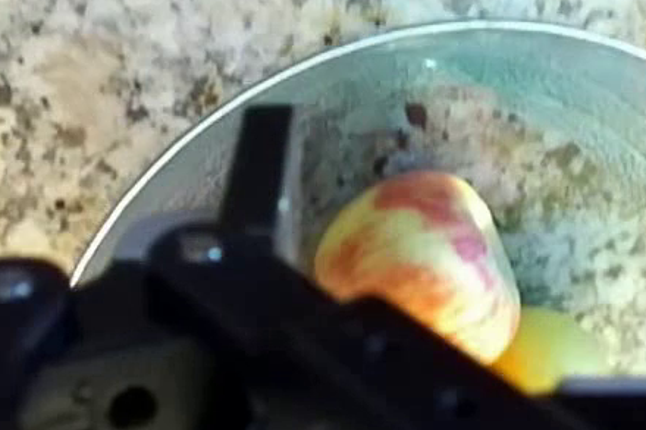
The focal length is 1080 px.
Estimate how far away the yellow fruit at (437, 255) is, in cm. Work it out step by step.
True span ≈ 7.1 cm
Edges: (340, 212), (516, 290)
Span in the image = √((516 − 340)² + (290 − 212)²) = 193 px
Depth = focal length × true span / span in the image = 1080 × 7.1 / 193 = 39.7 cm
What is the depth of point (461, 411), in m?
0.085
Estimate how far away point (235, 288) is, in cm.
10.9
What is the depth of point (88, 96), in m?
0.431
